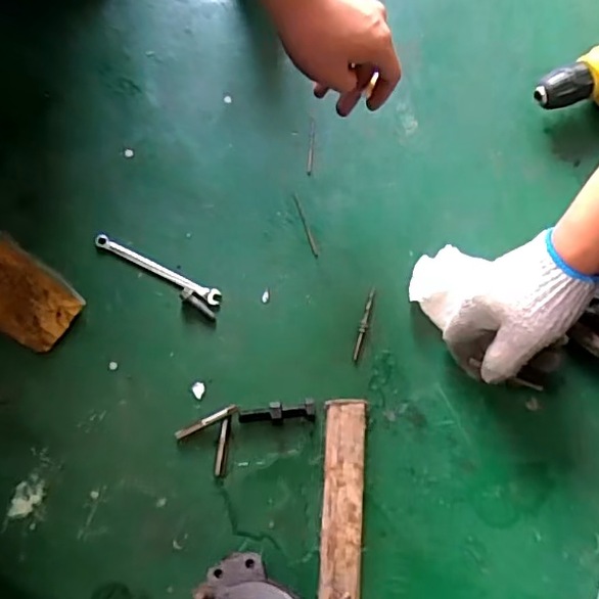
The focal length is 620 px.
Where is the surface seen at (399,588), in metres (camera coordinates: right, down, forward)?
(0.083, 0.240, 0.517)

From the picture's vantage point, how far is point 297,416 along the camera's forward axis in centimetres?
54.6

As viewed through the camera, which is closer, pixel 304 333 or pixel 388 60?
pixel 388 60

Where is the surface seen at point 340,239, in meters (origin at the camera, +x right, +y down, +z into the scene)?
(0.040, -0.058, 0.603)

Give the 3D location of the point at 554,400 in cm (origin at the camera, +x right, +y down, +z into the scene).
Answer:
(23.3, 9.2, 56.9)

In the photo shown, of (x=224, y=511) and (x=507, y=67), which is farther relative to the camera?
(x=507, y=67)

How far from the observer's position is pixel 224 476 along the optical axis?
538mm

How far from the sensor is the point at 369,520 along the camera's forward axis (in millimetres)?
537

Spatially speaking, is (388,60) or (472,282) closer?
(388,60)

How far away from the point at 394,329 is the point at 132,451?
259 mm

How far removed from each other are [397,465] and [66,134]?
454mm

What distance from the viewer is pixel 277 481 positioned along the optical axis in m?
0.542

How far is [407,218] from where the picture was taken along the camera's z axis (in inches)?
23.97

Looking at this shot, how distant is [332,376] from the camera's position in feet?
1.870

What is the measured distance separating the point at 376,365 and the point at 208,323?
0.524ft

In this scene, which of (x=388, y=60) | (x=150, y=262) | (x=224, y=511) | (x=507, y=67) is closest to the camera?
(x=388, y=60)

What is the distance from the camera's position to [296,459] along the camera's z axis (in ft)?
1.794

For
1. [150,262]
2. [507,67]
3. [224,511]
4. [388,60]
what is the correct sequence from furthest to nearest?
[507,67] → [150,262] → [224,511] → [388,60]

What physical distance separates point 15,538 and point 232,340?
9.56 inches

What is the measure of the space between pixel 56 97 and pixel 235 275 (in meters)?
0.271

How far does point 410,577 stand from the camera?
0.522m

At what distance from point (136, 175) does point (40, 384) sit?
21.8cm

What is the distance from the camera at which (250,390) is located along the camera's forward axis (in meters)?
0.563
